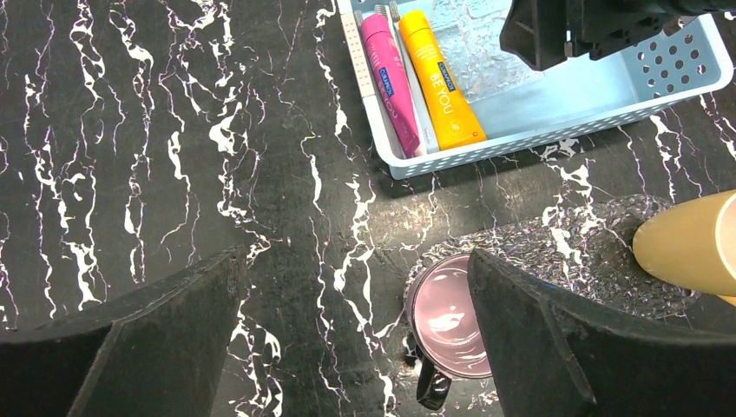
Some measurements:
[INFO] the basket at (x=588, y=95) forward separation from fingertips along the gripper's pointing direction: 256 millimetres
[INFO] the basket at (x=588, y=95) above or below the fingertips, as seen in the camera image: above
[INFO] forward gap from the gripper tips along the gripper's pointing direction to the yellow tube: 218 millimetres
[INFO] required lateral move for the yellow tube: right
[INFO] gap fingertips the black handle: 177 millimetres
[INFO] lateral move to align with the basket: right: 237 millimetres
